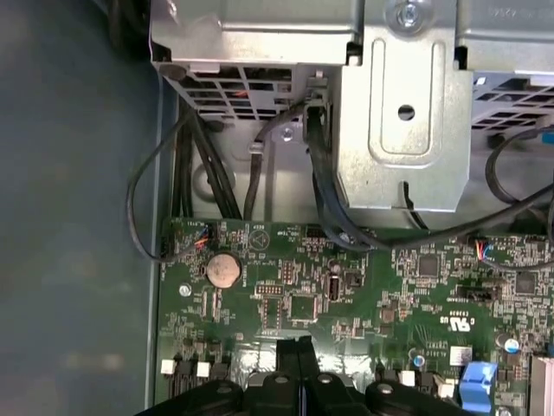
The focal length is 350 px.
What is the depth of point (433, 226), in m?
0.216
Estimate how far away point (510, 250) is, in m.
0.203
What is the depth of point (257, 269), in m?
0.208
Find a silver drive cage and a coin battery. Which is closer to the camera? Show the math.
Silver drive cage: pixel (402, 130), depth ≈ 12.4 cm
Coin battery: pixel (223, 269), depth ≈ 20.3 cm
Comparison: 12.4 < 20.3
Answer: silver drive cage
